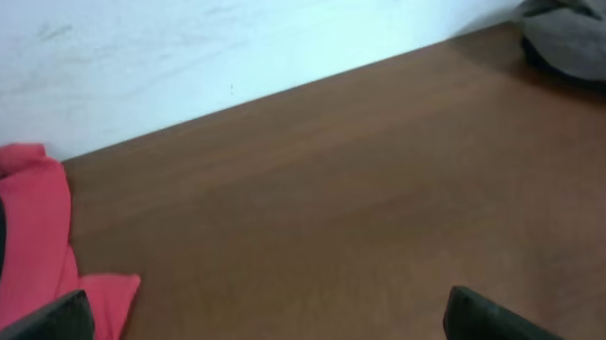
How far is the red shirt at <35, 240> laterally from where the fingertips are, in mm? Roughly is fine. Reply in plain English.

Measured left/right from the fingertips, the red shirt at <35, 240> sits 266 millimeters to the left.

